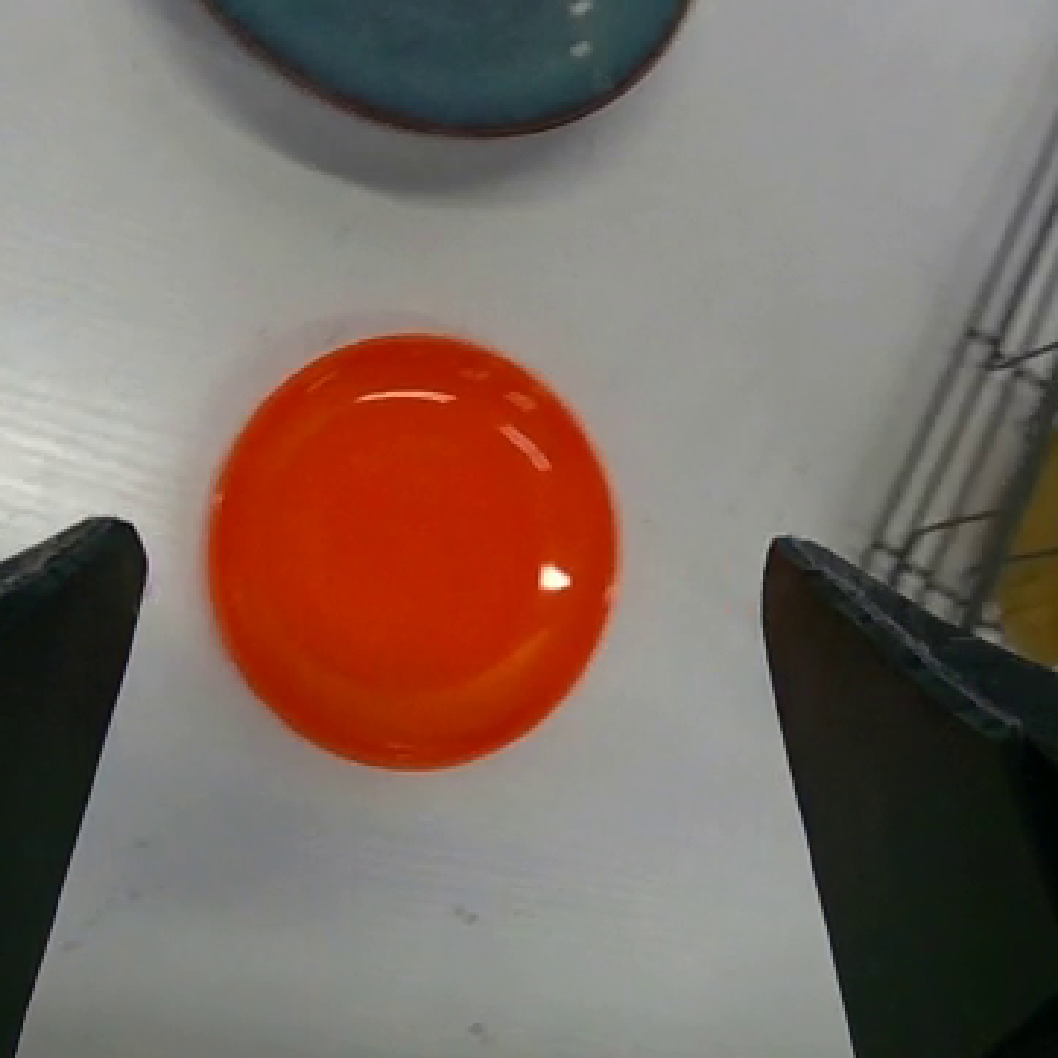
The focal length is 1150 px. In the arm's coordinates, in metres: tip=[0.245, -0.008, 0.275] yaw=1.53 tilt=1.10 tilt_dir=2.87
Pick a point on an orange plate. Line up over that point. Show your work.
Orange plate: at (407, 545)
Where the gripper would land: (163, 592)
Offset right in the image ≈ 0.082 m
Offset up in the image ≈ 0.018 m
Image right, in the arm's axes = (cos(yaw), sin(yaw)) = (cos(1.53), sin(1.53)) = (0.041, 0.999)
Image up, in the arm's axes = (-sin(yaw), cos(yaw)) = (-0.999, 0.041)
Move = offset right * image right + offset up * image up = 0.082 * (0.041, 0.999) + 0.018 * (-0.999, 0.041) = (-0.015, 0.083) m
Target = tip + move = (0.245, -0.008) + (-0.015, 0.083) = (0.230, 0.075) m
Distance to move = sqrt((-0.015)^2 + 0.083^2) = 0.084 m
Lined up already (within 0.02 m)? 0.084 >= 0.02, so no
